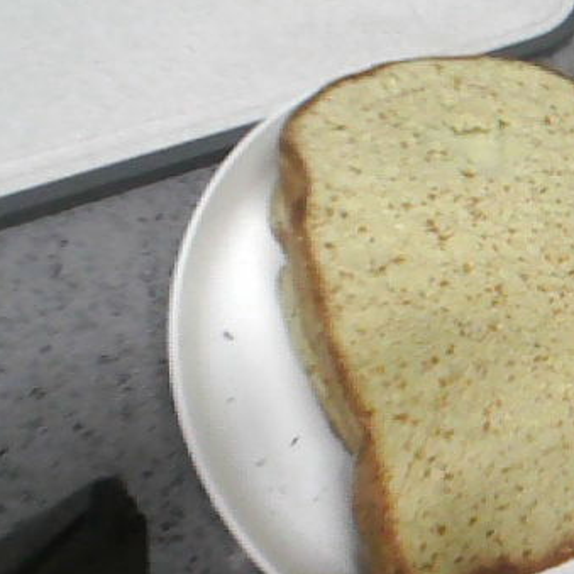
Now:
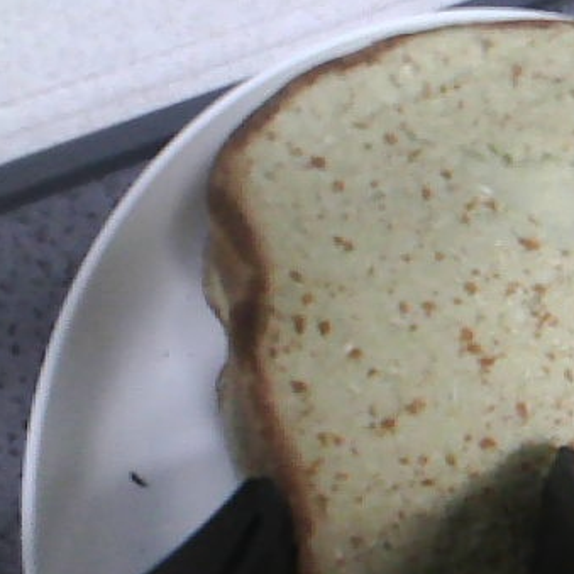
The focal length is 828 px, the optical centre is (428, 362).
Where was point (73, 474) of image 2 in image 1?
[194, 318]
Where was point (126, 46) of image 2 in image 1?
[224, 80]
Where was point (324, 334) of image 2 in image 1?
[344, 218]
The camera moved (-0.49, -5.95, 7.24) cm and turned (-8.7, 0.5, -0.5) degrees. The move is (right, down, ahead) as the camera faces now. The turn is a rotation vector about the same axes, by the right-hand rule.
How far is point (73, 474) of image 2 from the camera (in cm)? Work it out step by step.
In image 1: (194, 318)
Lens distortion: small
With the camera's turn undone = (194, 318) rotated by (8.7, -0.5, 0.5) degrees = (182, 187)
Disparity in y = 187 - 474 = -287 px
Pixels from centre = 187 - 362 = -175 px
Depth = (focal length * move down - pixels from centre * move ahead) / disparity = (828 * (-5.95) - (-175) * 7.24) / (-287) = (-4926.6 - (-1267)) / (-287) = -3659.6 / (-287) = 12.8 cm
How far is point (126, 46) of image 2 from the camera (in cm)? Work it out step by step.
In image 1: (224, 80)
Lens distortion: small
With the camera's turn undone = (224, 80) rotated by (8.7, -0.5, 0.5) degrees = (205, -72)
Disparity in y = -72 - 46 = -118 px
Pixels from centre = -72 - 362 = -434 px
Depth = (focal length * move down - pixels from centre * move ahead) / disparity = (828 * (-5.95) - (-434) * 7.24) / (-118) = (-4926.6 - (-3142.16)) / (-118) = -1784.44 / (-118) = 15.1 cm
